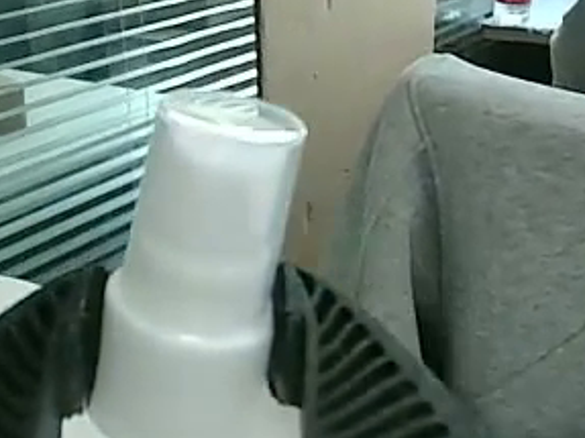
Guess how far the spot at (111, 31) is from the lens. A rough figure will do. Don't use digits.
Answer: One thousand thirty-three millimetres.
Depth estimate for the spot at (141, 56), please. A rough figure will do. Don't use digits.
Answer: One thousand eighty-six millimetres.
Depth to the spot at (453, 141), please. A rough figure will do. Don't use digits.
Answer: Five hundred twenty-nine millimetres.
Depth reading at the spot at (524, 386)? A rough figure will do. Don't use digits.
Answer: Five hundred eighteen millimetres.
